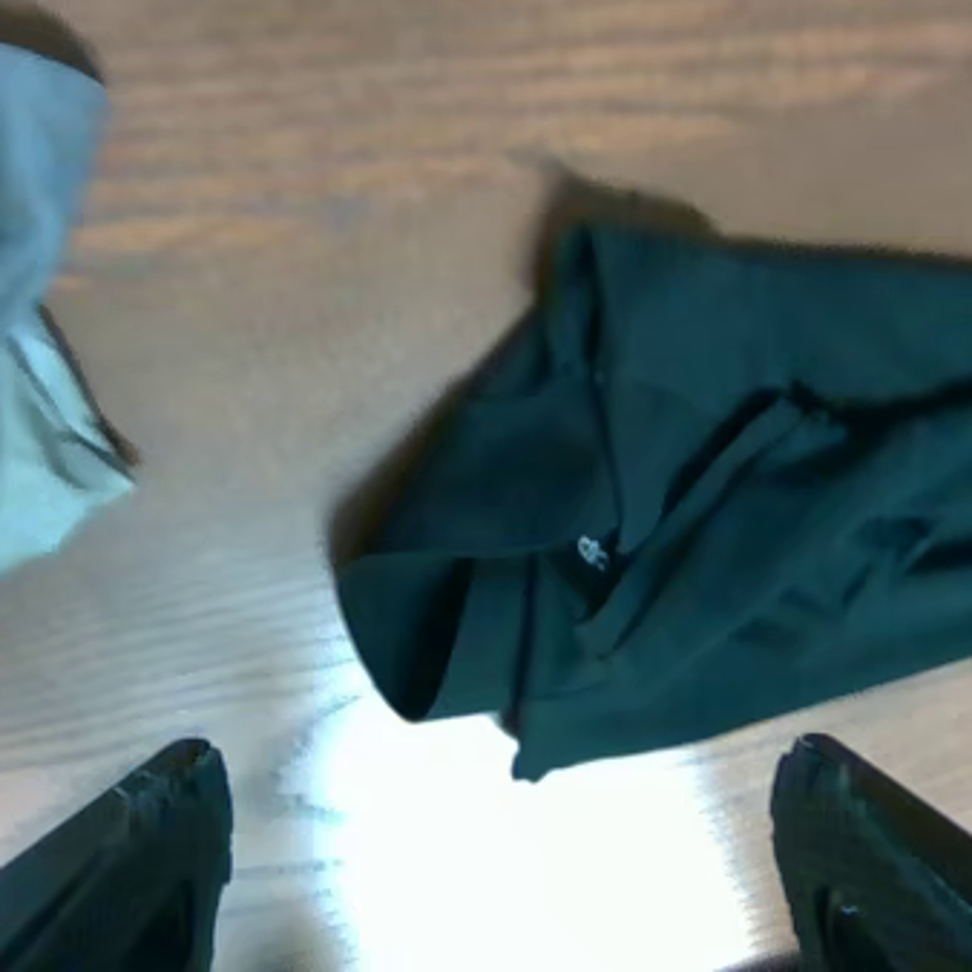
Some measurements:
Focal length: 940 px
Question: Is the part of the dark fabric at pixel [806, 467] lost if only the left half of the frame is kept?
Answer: yes

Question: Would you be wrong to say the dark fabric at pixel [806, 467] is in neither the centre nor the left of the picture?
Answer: no

